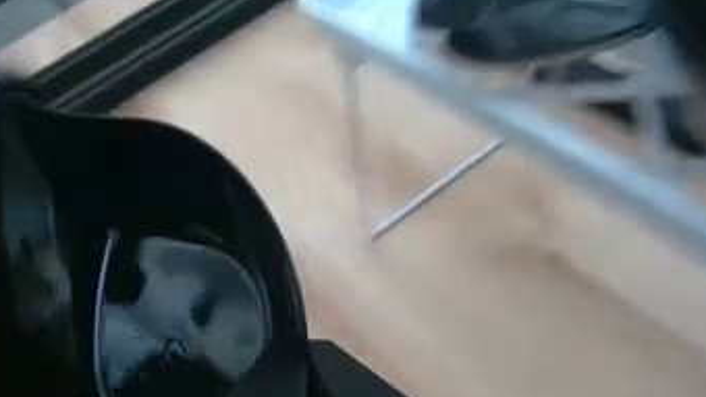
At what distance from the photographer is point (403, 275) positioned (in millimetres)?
354

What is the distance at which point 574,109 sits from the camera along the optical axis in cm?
20.9

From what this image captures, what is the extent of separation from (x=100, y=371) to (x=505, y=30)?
160 mm

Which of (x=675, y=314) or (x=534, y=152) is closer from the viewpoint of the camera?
(x=534, y=152)

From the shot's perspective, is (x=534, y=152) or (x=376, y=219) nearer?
(x=534, y=152)

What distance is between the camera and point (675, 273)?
335 mm

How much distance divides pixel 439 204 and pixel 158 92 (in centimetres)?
24.1

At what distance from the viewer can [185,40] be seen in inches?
20.65

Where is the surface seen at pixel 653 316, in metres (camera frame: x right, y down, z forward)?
(0.131, 0.054, 0.321)

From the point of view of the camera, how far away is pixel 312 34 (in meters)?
0.515

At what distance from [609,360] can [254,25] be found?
363mm

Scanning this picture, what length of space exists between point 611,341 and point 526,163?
0.118 meters

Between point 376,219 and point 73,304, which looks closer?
point 73,304

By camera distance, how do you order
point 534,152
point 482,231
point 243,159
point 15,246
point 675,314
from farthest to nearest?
point 243,159 > point 482,231 > point 675,314 > point 534,152 > point 15,246

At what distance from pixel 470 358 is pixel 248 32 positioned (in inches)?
12.91

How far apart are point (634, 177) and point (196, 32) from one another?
0.409 m

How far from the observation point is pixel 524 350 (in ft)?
1.040

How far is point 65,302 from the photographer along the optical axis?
4.53 inches

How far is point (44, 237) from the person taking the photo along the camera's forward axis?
0.115 metres

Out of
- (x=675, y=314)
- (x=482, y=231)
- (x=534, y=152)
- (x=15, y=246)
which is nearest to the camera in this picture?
(x=15, y=246)

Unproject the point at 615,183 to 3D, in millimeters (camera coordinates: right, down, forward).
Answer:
(68, -3, 192)

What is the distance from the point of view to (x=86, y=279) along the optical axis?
11.5cm

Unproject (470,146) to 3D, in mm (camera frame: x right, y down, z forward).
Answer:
(66, -29, 413)
